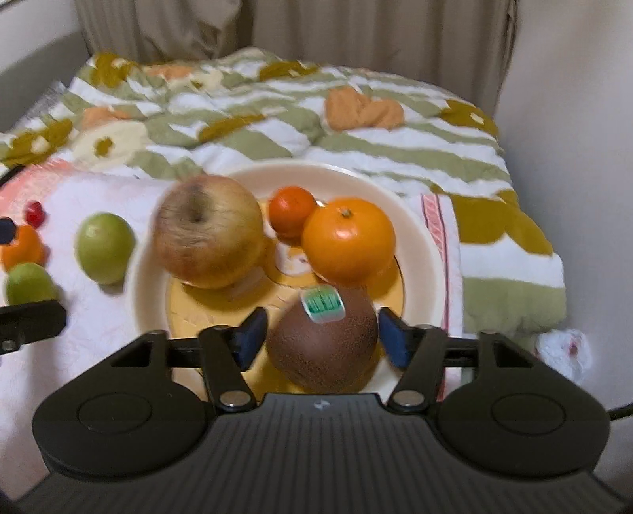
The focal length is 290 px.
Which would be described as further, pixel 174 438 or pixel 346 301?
pixel 346 301

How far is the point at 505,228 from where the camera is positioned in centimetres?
35.2

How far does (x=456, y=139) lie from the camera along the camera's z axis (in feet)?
2.198

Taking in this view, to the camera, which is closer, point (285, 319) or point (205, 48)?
point (285, 319)

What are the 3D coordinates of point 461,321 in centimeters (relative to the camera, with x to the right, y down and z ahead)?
(9.3, 5.2, 17.5)

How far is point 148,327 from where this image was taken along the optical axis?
14.7 cm

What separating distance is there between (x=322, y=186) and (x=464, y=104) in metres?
0.877

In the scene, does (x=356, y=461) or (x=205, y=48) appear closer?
(x=356, y=461)

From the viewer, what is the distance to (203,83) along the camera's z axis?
87.1 centimetres

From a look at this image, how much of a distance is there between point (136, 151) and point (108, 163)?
8.5cm

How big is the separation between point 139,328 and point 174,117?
2.508 feet

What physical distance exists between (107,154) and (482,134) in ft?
3.375

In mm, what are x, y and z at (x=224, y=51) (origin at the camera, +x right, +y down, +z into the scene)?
(-434, -862, 1077)

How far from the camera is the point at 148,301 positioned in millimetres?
162

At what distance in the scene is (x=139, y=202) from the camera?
0.251 metres

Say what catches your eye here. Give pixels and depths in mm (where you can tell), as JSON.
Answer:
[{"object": "brown kiwi", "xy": [323, 344], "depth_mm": 112}, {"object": "small mandarin", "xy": [292, 210], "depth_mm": 202}, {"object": "cream plate", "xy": [419, 245], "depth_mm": 189}, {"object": "blotchy apple", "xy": [208, 231], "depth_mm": 151}, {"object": "white bag", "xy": [566, 352]}]

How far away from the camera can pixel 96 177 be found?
0.285m

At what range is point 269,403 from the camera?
0.056m
